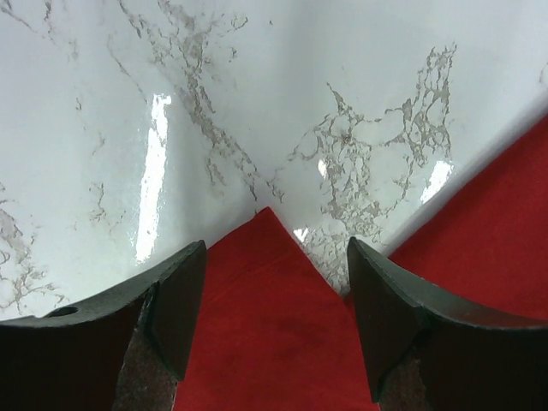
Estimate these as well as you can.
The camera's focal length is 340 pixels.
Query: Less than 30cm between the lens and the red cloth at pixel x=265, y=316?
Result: yes
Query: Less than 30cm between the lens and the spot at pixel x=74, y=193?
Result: yes
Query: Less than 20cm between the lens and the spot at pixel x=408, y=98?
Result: yes
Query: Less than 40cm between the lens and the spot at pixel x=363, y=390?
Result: yes
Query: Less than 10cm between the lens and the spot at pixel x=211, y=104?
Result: no
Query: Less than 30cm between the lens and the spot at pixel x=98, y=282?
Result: yes
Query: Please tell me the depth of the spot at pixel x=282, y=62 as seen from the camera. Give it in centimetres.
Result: 13.6
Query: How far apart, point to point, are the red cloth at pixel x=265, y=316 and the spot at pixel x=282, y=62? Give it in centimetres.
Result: 12.4
